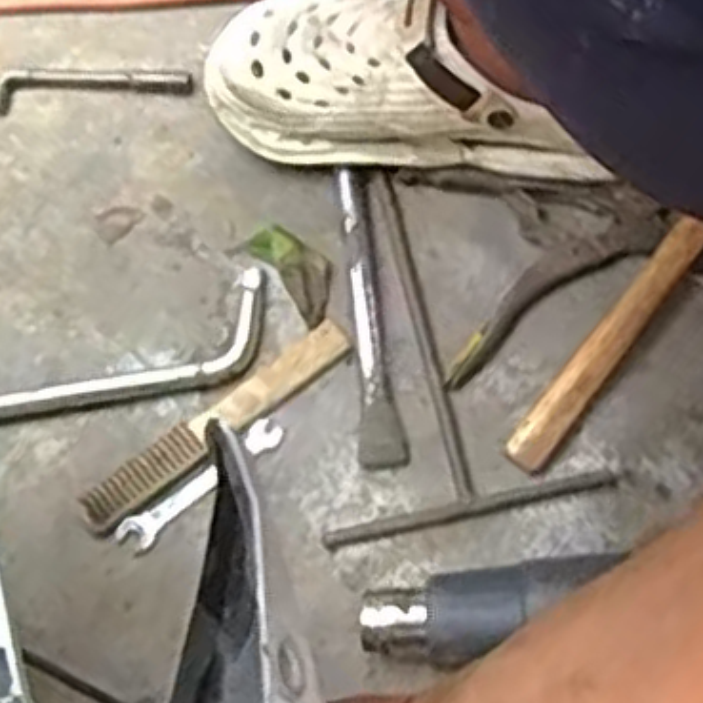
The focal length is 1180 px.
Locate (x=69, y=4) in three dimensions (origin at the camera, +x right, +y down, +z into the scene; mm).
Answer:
(-206, -254, 869)

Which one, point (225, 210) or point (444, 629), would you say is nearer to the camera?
point (444, 629)

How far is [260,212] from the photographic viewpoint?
0.795 metres

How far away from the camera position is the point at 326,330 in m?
0.760

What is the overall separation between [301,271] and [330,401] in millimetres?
91

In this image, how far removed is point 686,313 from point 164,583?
0.373 meters

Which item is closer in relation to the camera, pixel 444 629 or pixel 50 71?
pixel 444 629

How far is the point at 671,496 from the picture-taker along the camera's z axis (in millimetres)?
716

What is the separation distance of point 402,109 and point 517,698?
47.1 cm

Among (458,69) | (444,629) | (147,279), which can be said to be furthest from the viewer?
(147,279)

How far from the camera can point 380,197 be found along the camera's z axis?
2.595ft

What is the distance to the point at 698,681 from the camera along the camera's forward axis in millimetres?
312

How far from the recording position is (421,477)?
72.9 centimetres

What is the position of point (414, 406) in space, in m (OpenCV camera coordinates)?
(0.040, 0.035, 0.744)

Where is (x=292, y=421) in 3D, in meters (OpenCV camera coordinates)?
(-0.037, 0.045, 0.746)

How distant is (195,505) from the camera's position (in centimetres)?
73.1

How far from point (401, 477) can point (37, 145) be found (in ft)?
1.145

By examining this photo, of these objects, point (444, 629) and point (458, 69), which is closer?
point (444, 629)

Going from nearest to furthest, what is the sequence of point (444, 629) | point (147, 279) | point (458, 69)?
point (444, 629), point (458, 69), point (147, 279)

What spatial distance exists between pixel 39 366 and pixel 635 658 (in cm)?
53.4

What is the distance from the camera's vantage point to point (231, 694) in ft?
1.284

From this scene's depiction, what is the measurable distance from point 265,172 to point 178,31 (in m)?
0.133

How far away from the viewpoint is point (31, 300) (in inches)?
31.08
